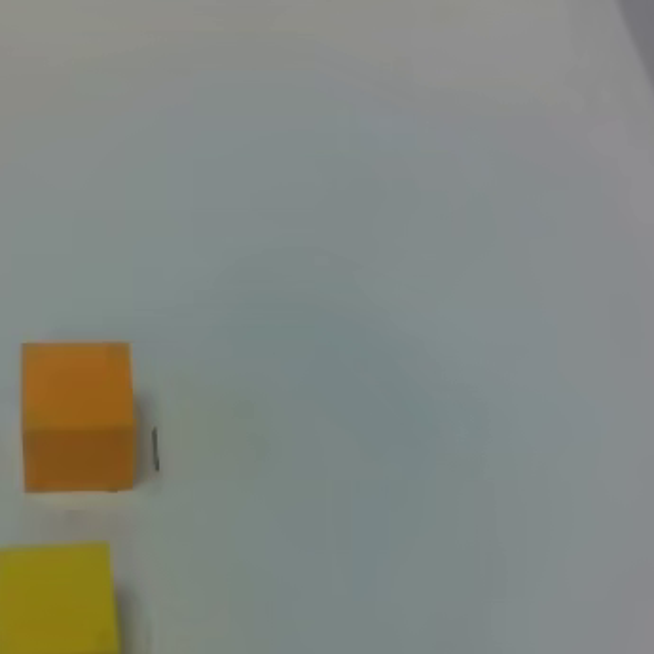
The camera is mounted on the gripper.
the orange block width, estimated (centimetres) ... 3.8
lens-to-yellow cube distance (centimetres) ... 34.9
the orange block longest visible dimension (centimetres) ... 5.3
